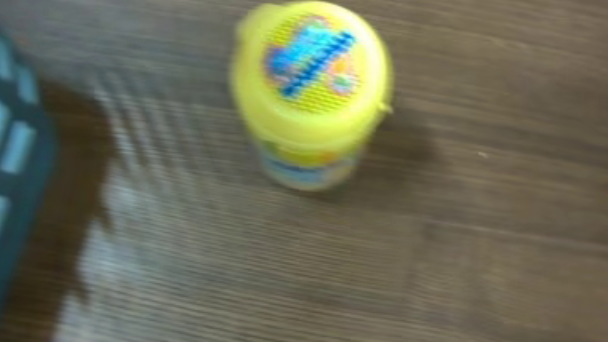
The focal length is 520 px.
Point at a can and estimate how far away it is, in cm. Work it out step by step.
Position in the image: (309, 72)
Endpoints: (234, 95), (389, 95)
Size in the image = 389 − 234 = 155 px
Real size ≈ 5.6 cm
Distance from the camera = focal length × real size ÷ size in the image = 520 × 5.6 ÷ 155 = 18.8 cm
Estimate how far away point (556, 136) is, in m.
0.28
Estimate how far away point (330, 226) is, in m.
0.27
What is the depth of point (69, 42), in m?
0.27
